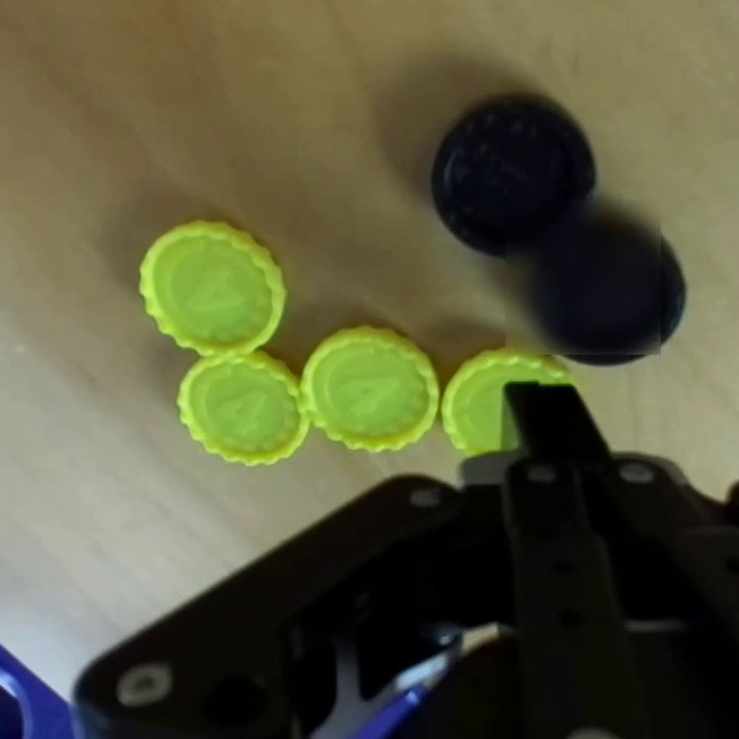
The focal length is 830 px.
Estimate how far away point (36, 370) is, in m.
0.207
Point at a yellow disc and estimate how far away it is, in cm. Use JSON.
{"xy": [212, 283], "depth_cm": 18.0}
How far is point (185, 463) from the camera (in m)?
0.216
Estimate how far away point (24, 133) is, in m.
0.175
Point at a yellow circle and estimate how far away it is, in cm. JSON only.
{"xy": [241, 414], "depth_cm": 19.7}
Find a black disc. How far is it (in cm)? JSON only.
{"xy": [514, 176], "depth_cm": 15.9}
